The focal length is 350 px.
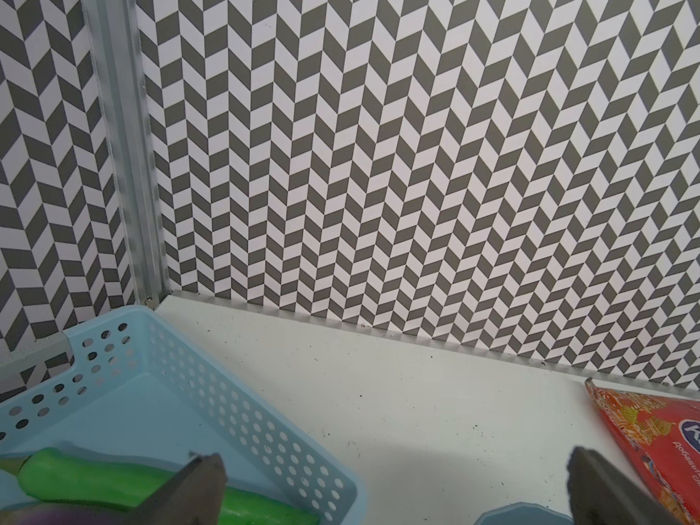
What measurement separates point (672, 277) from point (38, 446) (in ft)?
2.497

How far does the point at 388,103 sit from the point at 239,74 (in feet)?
0.556

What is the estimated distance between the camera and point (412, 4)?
342 mm

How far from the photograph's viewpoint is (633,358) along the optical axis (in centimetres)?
54.7

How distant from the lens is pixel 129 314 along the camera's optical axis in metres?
0.364

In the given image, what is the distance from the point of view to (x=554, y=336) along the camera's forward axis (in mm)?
536

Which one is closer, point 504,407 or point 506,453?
point 506,453

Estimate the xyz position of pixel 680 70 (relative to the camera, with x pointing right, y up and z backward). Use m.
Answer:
(0.346, 0.189, -0.350)

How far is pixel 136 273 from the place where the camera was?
517 millimetres

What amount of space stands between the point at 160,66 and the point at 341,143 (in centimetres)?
21.6

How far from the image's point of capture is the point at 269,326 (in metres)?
0.523

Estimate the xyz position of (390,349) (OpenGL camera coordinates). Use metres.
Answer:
(0.064, -0.125, -0.530)

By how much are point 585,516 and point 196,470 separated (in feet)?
0.305

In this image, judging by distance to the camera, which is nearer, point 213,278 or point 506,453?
point 506,453

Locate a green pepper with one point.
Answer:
(144, 488)

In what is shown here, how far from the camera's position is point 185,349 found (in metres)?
0.356

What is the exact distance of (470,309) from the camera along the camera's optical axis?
52.1 centimetres

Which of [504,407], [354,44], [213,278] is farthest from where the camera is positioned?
[213,278]
